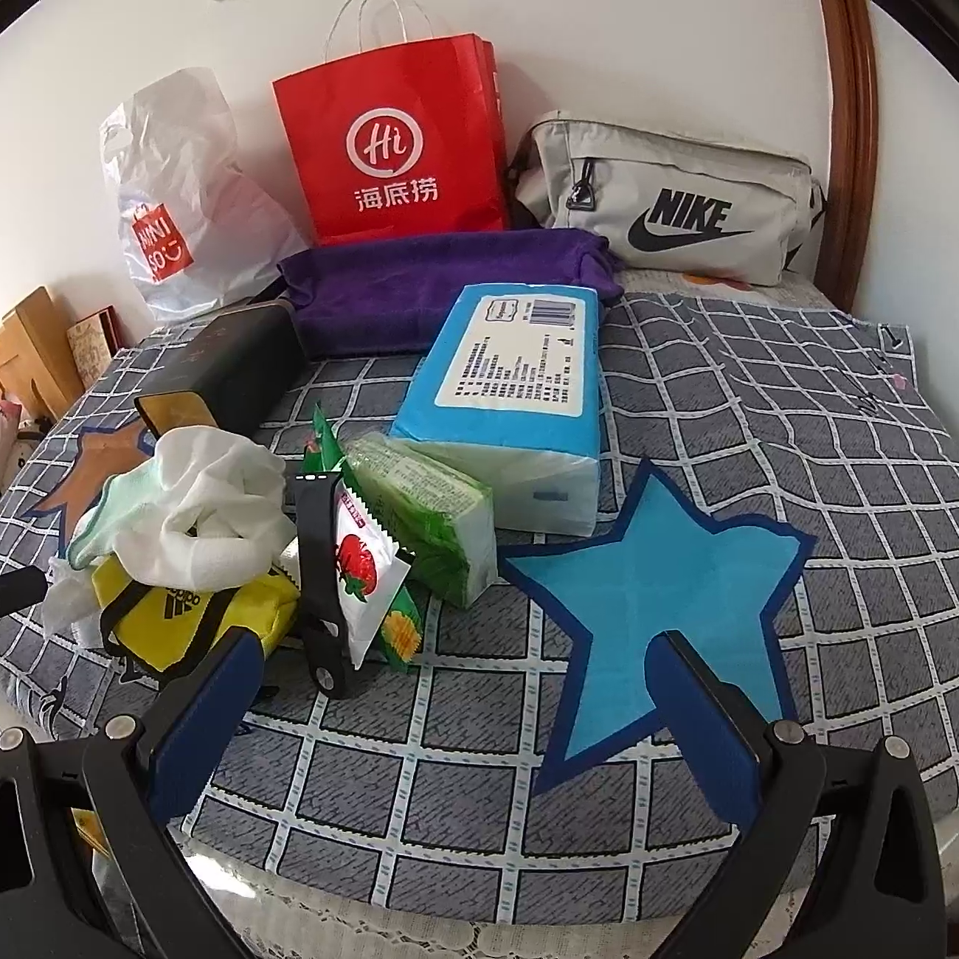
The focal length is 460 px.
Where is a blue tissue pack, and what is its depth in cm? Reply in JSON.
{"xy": [504, 397], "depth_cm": 19.1}
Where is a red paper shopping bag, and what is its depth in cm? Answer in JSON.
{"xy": [397, 141], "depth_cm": 36.5}
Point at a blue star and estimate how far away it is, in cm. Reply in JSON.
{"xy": [667, 567], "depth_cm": 18.5}
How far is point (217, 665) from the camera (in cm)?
8.3
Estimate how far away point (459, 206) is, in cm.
41.9
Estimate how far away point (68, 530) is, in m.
0.262
